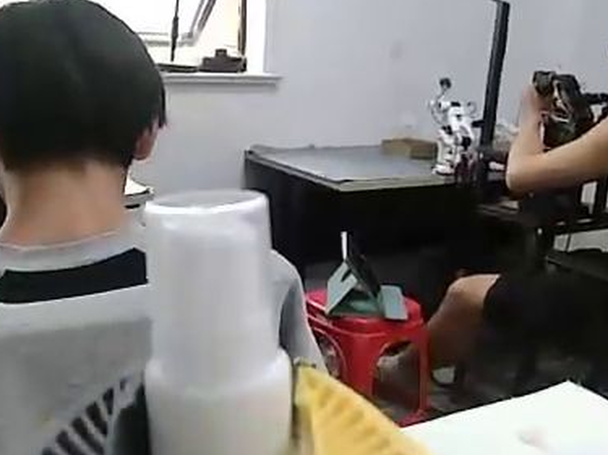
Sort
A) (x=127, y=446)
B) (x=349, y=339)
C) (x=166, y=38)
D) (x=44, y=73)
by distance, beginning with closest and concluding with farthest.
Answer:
(x=127, y=446) → (x=44, y=73) → (x=349, y=339) → (x=166, y=38)

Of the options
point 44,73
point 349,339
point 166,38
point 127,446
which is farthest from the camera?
point 166,38

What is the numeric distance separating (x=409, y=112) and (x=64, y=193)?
7.455ft

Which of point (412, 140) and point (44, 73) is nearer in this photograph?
point (44, 73)

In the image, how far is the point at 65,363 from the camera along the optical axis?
502 mm

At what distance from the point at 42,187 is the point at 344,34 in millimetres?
2090

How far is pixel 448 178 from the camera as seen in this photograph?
89.08 inches

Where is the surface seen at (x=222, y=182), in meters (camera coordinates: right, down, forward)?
(-0.275, -0.155, 2.473)

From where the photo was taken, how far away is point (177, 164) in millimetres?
2379

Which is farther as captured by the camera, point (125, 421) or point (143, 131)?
point (143, 131)

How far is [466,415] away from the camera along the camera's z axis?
0.748 meters

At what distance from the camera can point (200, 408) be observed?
4.17 inches

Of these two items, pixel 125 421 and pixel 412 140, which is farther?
pixel 412 140

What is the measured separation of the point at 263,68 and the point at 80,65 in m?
1.892

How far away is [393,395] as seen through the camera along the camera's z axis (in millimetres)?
2074

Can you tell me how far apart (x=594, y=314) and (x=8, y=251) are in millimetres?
1459

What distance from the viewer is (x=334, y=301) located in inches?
79.68

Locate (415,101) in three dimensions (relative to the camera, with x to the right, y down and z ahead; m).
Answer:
(0.414, -0.471, 2.780)

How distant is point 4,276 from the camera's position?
578 mm

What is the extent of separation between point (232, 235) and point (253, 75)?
239.9 centimetres

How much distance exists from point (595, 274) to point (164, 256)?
176.3 cm

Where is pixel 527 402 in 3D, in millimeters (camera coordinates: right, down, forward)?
(229, 180, 779)

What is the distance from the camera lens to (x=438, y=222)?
240.3 cm
